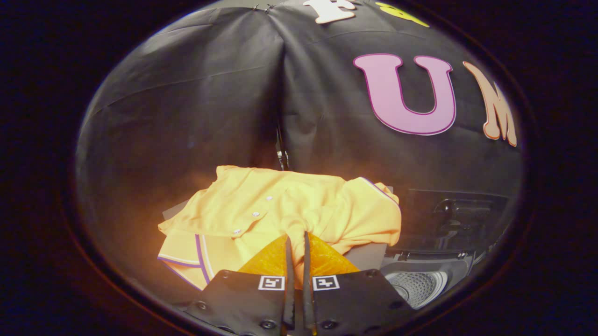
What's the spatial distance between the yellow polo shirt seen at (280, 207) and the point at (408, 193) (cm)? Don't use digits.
Forty-seven centimetres

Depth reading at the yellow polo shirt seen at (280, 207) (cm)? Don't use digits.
Eighteen centimetres

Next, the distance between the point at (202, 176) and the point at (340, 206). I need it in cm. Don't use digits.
Forty-one centimetres

